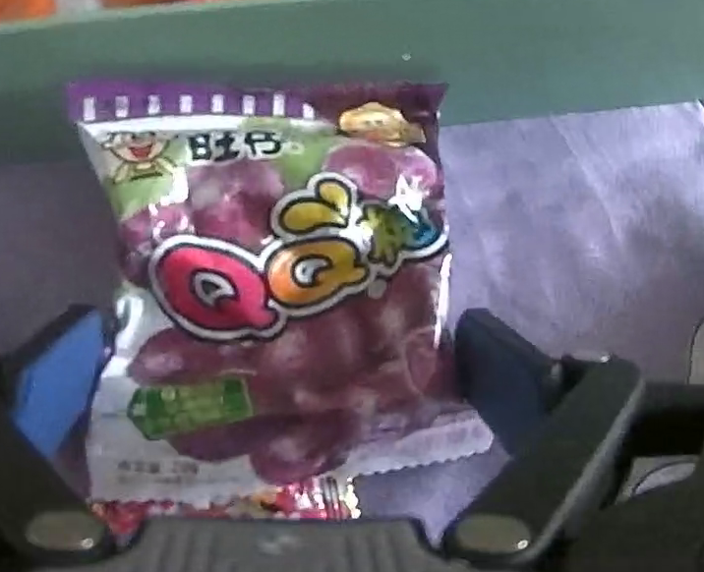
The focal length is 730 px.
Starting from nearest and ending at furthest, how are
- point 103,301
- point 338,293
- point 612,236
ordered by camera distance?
point 338,293 < point 103,301 < point 612,236

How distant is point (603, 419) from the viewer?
0.089 metres

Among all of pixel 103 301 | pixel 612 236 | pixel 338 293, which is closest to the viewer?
pixel 338 293

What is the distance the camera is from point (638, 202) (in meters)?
0.199

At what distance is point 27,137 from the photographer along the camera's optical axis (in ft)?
0.563

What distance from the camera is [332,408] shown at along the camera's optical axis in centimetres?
14.3

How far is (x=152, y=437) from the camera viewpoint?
140 millimetres

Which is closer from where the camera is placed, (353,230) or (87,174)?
(353,230)

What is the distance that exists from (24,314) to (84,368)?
0.056 meters

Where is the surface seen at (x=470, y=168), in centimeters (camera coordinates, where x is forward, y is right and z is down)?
(19.7, 3.3, -3.1)

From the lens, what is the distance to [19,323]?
6.64 inches

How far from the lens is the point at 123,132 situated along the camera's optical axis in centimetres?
14.8

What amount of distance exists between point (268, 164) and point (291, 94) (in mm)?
20

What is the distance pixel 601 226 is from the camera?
195 millimetres

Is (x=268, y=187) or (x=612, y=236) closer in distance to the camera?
(x=268, y=187)

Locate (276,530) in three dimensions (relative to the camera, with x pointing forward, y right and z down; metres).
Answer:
(0.068, -0.007, 0.024)

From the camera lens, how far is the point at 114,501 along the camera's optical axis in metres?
0.140

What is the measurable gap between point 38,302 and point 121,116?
55mm

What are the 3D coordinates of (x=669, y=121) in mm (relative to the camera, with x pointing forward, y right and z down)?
(210, 100, -47)

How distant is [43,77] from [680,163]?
180 millimetres

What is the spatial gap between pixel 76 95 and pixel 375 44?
6.8 centimetres

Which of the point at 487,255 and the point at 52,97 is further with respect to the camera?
the point at 487,255

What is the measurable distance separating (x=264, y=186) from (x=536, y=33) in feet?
0.253
